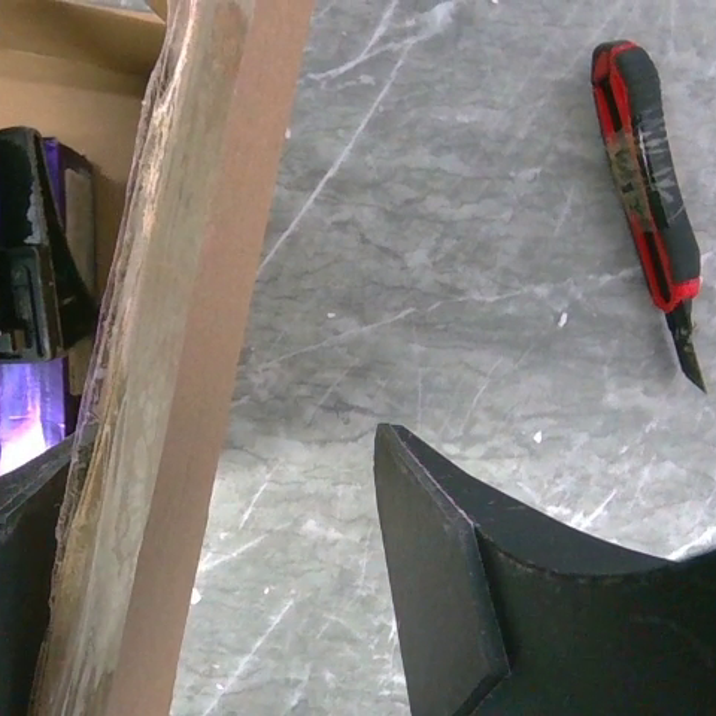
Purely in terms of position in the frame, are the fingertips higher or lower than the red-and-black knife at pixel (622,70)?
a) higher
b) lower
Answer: b
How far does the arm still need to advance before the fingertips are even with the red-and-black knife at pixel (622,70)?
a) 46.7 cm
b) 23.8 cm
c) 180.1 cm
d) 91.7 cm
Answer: b
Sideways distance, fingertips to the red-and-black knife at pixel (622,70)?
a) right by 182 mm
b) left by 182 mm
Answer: a
